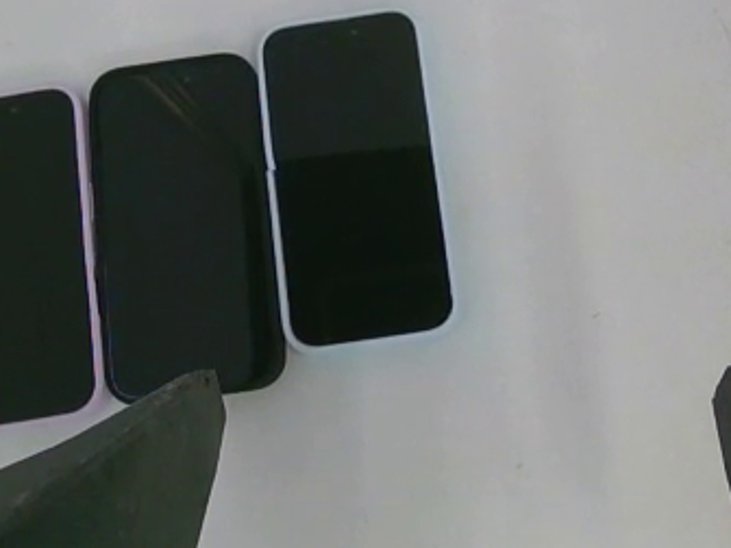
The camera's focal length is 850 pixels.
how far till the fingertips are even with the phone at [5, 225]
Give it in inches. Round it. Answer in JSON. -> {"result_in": 7}
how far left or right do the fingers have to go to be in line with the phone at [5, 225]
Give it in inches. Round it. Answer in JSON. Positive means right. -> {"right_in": -8}
